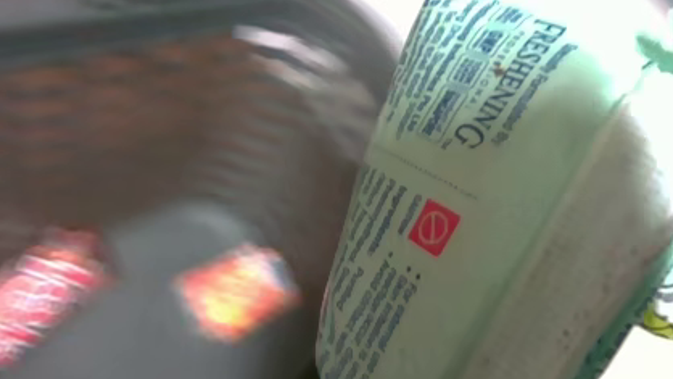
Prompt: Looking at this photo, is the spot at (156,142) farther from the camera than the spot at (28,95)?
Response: yep

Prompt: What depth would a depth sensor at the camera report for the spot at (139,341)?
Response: About 39.4 cm.

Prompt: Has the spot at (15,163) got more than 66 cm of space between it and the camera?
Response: nope

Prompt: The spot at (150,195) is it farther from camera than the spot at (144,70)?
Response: yep

